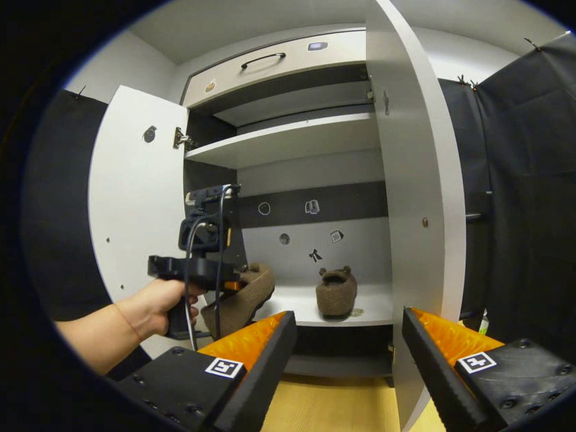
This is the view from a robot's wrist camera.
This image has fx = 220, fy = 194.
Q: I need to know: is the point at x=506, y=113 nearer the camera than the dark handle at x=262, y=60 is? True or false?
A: false
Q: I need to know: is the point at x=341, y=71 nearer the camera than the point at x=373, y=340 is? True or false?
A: true
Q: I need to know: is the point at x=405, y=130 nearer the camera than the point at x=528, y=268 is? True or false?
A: true
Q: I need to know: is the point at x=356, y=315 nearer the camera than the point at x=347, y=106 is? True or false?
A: true
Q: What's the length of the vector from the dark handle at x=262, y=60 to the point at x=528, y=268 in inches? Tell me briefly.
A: Looks like 53.1 inches.
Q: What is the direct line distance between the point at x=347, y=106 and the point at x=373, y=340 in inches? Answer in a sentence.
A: I'd say 33.7 inches.
